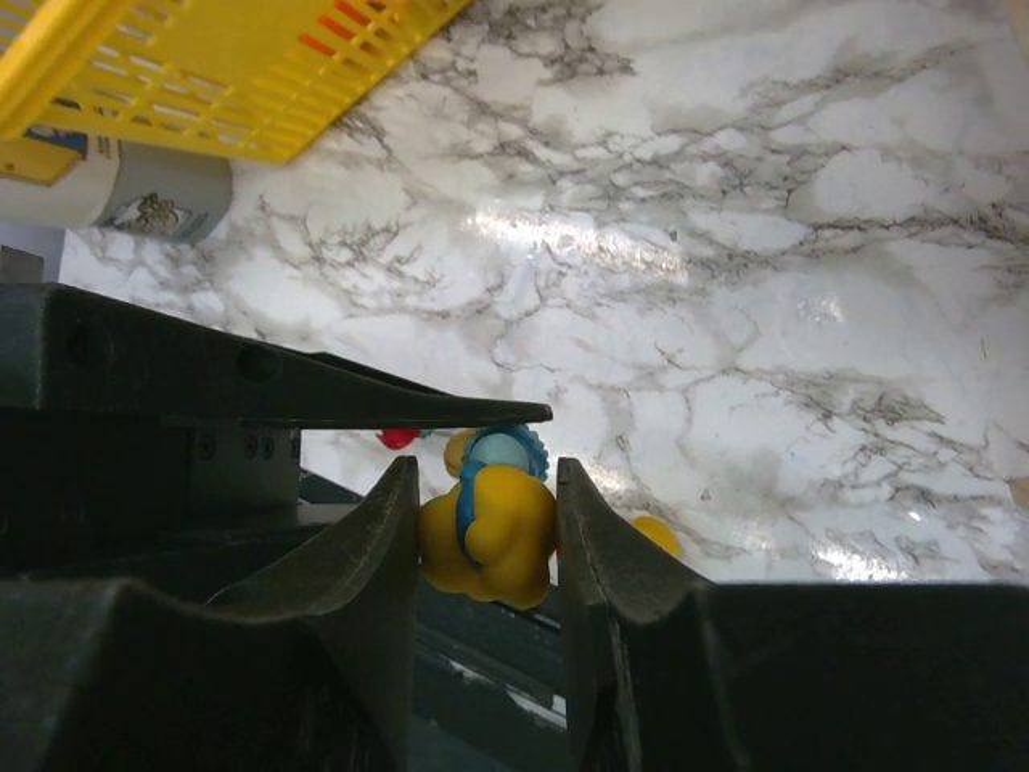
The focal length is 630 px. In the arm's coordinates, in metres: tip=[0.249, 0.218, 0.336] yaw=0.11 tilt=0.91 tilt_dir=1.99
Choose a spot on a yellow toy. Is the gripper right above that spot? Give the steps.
Yellow toy: pixel (487, 534)
Going straight down, the gripper lands at: (493, 472)
Error right in the picture ≈ 0.014 m
Error up in the picture ≈ -0.006 m
Picture right, in the arm's axes = (cos(yaw), sin(yaw)) = (cos(0.11), sin(0.11)) = (0.994, 0.110)
Picture up, in the arm's axes = (-sin(yaw), cos(yaw)) = (-0.110, 0.994)
Move = error right × picture right + error up × picture up = 0.014 × (0.994, 0.110) + (-0.006) × (-0.110, 0.994) = (0.015, -0.004) m
New position = tip + move = (0.249, 0.218) + (0.015, -0.004) = (0.264, 0.214) m
Distance to move = √(0.015² + (-0.004)²) = 0.016 m
Lined up (within 0.02 m)? 0.016 < 0.02, so yes
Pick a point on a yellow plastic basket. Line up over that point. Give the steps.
Yellow plastic basket: pixel (245, 79)
Going straight down, the gripper lands at: (493, 472)
Error right in the picture ≈ -0.266 m
Error up in the picture ≈ 0.226 m
Picture right, in the arm's axes = (cos(yaw), sin(yaw)) = (cos(0.11), sin(0.11)) = (0.994, 0.110)
Picture up, in the arm's axes = (-sin(yaw), cos(yaw)) = (-0.110, 0.994)
Move = error right × picture right + error up × picture up = -0.266 × (0.994, 0.110) + 0.226 × (-0.110, 0.994) = (-0.289, 0.195) m
New position = tip + move = (0.249, 0.218) + (-0.289, 0.195) = (-0.040, 0.413) m
Distance to move = √((-0.289)² + 0.195²) = 0.349 m
Lined up already (within 0.02 m)? 0.349 ≥ 0.02, so no
